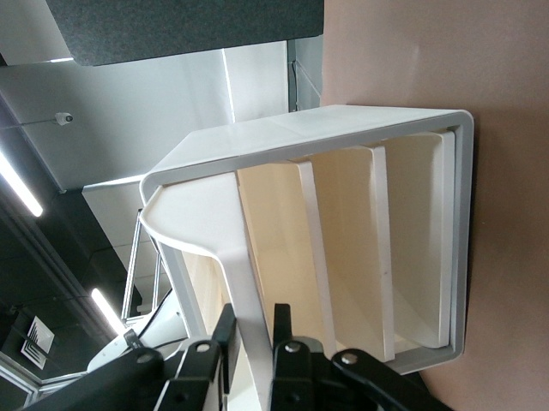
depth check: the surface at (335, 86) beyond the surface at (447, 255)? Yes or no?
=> yes
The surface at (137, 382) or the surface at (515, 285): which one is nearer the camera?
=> Looks like the surface at (137, 382).
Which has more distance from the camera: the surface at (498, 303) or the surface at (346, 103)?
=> The surface at (346, 103) is more distant.
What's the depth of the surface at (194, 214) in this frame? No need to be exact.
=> 194 mm or so.
